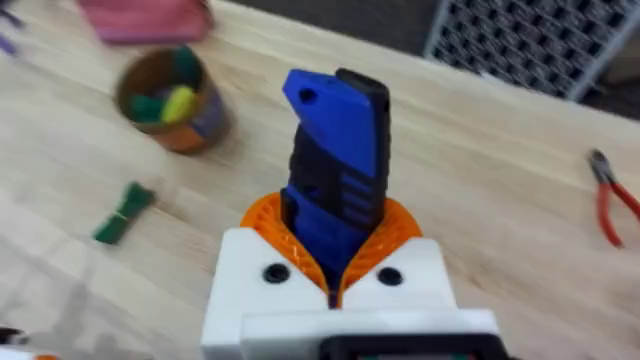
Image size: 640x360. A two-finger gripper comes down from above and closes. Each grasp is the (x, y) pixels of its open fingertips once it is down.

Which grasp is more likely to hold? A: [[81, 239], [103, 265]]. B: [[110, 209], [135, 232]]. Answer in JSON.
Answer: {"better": "B", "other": "misses"}

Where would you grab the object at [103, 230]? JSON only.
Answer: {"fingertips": [[115, 205], [140, 223]]}

